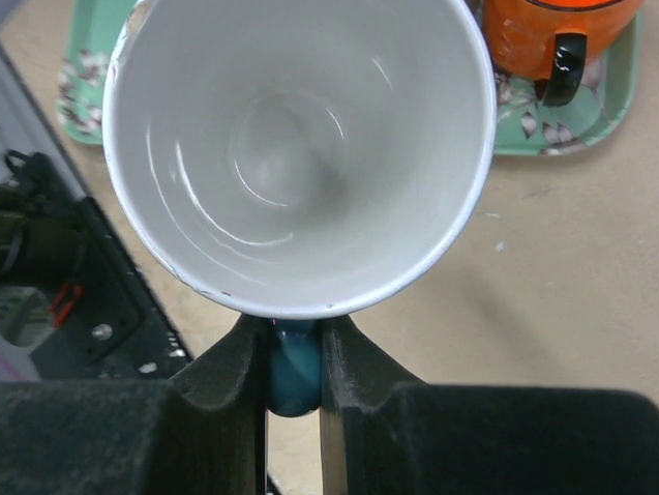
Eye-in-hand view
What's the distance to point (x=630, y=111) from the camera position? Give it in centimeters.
30.0 cm

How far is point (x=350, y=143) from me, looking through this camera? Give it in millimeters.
130 mm

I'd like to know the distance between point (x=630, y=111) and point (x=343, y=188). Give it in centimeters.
26.4 cm

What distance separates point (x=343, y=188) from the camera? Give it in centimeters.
12.9 cm

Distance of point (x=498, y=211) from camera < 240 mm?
no

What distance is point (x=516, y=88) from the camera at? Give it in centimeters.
31.3 cm

